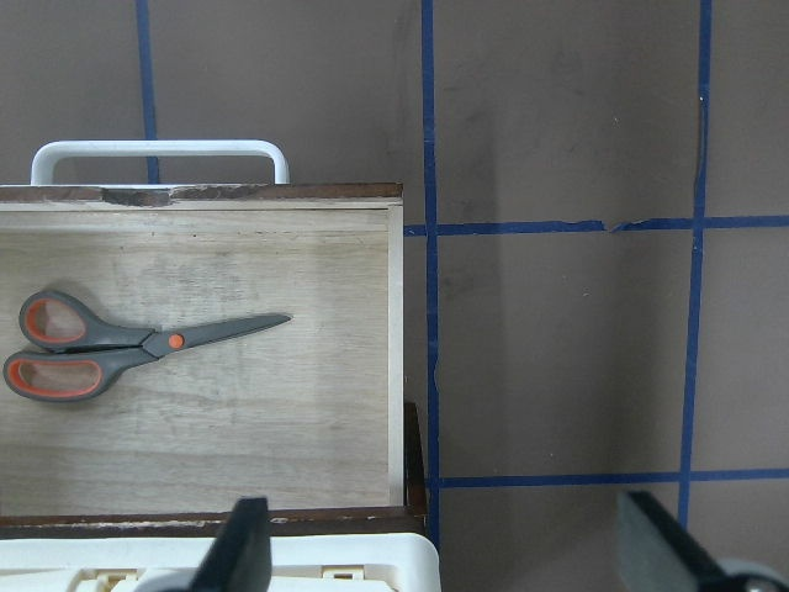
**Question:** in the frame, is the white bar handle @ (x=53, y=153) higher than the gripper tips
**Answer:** Yes.

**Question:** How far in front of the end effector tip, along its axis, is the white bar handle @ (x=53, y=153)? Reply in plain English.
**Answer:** The forward distance from the fingertips along the gripper's axis to the white bar handle @ (x=53, y=153) is 8.7 inches.

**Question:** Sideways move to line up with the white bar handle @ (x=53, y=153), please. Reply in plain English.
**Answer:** Measured sideways from the fingers, the position of the white bar handle @ (x=53, y=153) is 9.3 inches left.

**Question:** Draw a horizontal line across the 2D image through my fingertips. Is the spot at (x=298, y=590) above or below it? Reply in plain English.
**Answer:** The spot at (x=298, y=590) appears below the fingertips in the 2D image.

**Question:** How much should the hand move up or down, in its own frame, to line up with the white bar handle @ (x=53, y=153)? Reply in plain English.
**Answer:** The up/down offset of the white bar handle @ (x=53, y=153) from the tool axis, in the tool frame, is 5.2 inches up.

